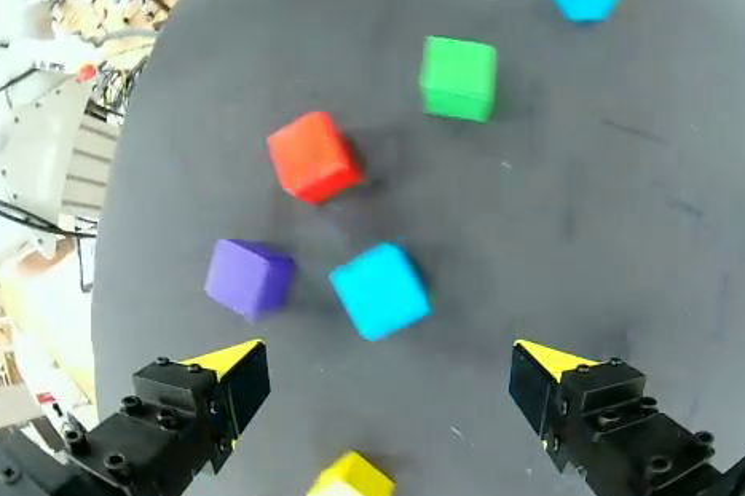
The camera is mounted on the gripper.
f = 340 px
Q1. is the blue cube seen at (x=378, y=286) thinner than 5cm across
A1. yes

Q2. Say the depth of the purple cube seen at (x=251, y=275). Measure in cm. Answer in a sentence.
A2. The purple cube seen at (x=251, y=275) sits 14.1cm from the camera.

